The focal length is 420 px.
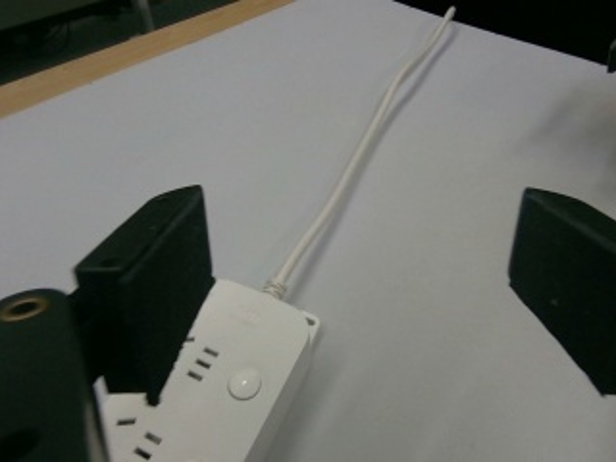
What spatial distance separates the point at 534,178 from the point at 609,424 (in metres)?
0.193

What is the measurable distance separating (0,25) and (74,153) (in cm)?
145.2

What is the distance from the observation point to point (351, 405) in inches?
8.26

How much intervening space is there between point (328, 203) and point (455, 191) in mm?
104

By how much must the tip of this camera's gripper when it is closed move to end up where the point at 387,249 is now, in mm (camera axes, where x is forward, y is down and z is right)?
(168, 6, 38)

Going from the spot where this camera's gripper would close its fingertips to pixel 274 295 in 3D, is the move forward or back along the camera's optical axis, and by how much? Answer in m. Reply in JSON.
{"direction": "forward", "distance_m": 0.117}

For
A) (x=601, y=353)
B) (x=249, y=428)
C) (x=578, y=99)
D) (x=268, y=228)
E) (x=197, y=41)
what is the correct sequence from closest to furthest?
(x=601, y=353), (x=249, y=428), (x=268, y=228), (x=578, y=99), (x=197, y=41)

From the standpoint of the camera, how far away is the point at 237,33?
511 mm

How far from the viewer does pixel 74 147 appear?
1.164 feet

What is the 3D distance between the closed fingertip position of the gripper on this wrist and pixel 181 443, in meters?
0.120

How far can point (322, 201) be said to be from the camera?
310 mm

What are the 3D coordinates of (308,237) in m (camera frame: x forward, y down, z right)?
(0.264, 0.004, 0.001)

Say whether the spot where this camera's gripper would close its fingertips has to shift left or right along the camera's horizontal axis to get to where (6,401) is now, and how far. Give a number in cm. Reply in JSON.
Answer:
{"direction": "left", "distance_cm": 5.4}

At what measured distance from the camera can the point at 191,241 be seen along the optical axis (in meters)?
0.095

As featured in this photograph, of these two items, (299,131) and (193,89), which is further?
(193,89)

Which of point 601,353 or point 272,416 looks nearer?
point 601,353

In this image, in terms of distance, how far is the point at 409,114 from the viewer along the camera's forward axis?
0.391m

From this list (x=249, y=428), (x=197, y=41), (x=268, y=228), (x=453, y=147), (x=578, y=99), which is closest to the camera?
(x=249, y=428)

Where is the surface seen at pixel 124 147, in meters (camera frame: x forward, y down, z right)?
(0.355, -0.070, -0.153)

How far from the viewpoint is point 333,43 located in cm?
49.4

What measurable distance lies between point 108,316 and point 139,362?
0.010 meters

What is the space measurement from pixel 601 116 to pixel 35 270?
49.6cm

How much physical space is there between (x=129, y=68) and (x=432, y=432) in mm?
444

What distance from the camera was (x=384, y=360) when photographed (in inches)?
8.87

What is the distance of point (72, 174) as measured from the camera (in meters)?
0.332

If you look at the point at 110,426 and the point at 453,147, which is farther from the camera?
the point at 453,147

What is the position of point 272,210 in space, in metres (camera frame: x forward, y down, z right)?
(0.304, -0.015, -0.025)
